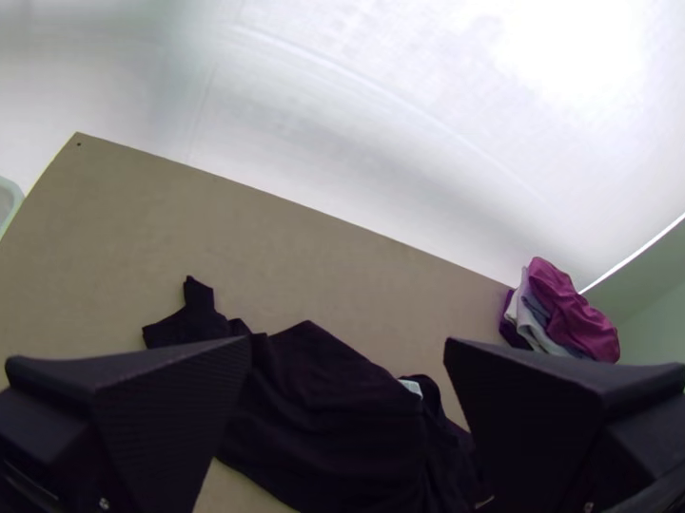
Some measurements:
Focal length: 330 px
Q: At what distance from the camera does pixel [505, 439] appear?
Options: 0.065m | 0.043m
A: 0.065m
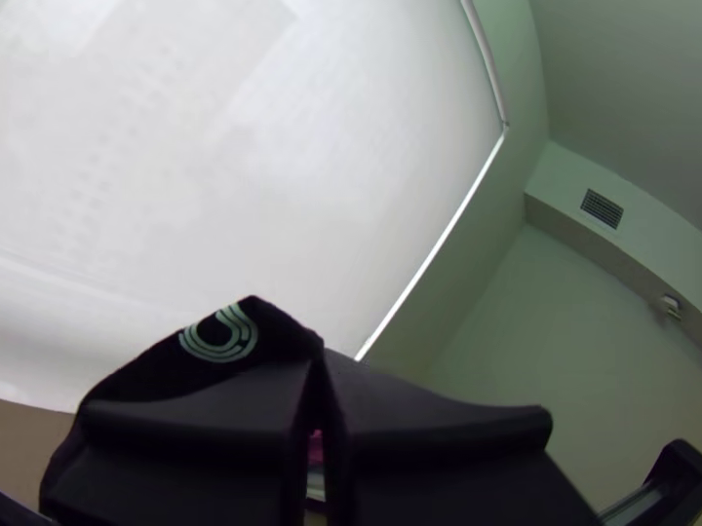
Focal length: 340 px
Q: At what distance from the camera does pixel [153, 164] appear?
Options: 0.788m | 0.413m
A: 0.413m
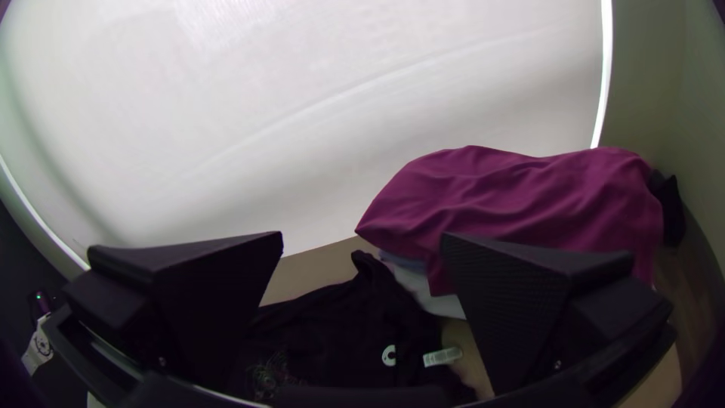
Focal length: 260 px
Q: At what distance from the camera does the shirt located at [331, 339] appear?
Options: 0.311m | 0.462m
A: 0.311m
